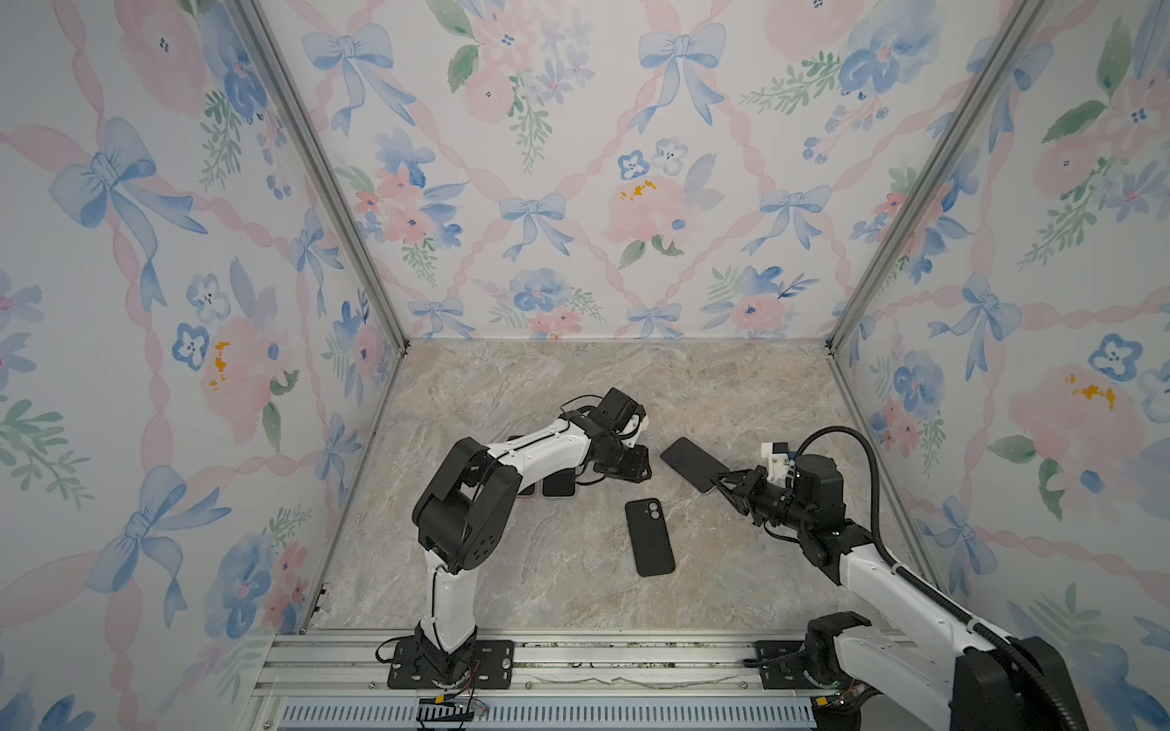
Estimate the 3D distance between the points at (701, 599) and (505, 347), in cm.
76.9
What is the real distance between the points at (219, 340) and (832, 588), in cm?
108.4
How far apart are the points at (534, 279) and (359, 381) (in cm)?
47.8
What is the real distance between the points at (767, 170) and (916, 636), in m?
0.830
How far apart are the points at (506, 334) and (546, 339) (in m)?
0.113
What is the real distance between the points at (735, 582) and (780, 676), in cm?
15.7
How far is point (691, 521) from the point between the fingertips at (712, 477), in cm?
13.2
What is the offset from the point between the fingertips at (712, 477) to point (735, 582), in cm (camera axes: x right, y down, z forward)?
4.5, 19.8, 0.5
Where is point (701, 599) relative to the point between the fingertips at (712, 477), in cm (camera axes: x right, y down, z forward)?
-2.4, 21.9, -1.9
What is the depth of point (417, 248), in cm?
105.0
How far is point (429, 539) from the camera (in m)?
0.534
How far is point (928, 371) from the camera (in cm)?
93.7
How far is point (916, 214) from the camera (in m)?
0.947
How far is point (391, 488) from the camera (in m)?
0.967
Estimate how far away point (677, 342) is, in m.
1.246
